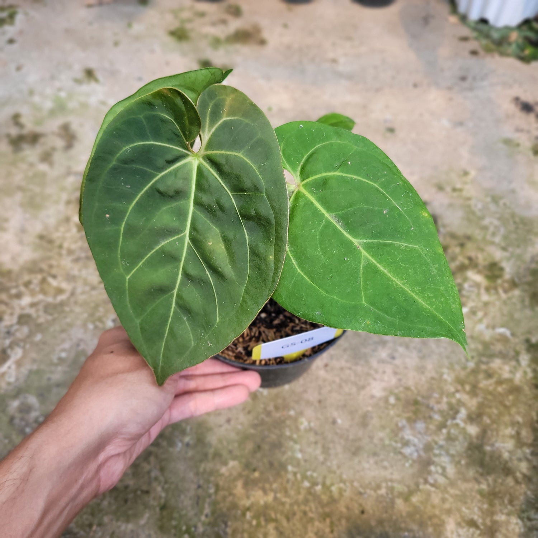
The photo places the anthurium plant at pixel (x=252, y=223) at a depth of 43.3 centimetres.
The camera sees the white plant tag at a depth of 53.8 centimetres.
Going straight from the anthurium plant at pixel (x=252, y=223) to the black plastic pot at pixel (x=280, y=369) covers 20.4 centimetres.
How much farther the black plastic pot at pixel (x=280, y=369) is than the large heart-shaped leaf at pixel (x=187, y=218) from the camera: 16.1 centimetres.
The real-world distance between the spot at pixel (x=426, y=276) and the large heart-shaped leaf at pixel (x=187, y=218) is approximately 16.0 centimetres.
